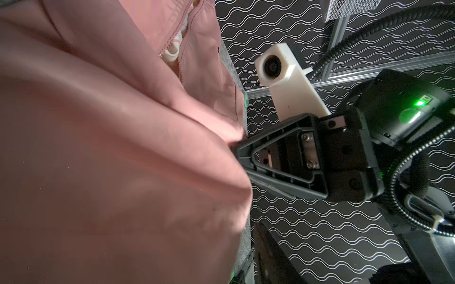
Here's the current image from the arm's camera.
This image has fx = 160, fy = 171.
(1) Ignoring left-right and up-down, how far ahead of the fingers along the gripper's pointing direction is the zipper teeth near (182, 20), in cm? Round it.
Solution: Roughly 20 centimeters.
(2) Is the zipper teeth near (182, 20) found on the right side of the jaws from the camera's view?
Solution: no
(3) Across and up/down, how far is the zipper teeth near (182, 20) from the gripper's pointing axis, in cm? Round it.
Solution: Left 5 centimeters, up 12 centimeters.
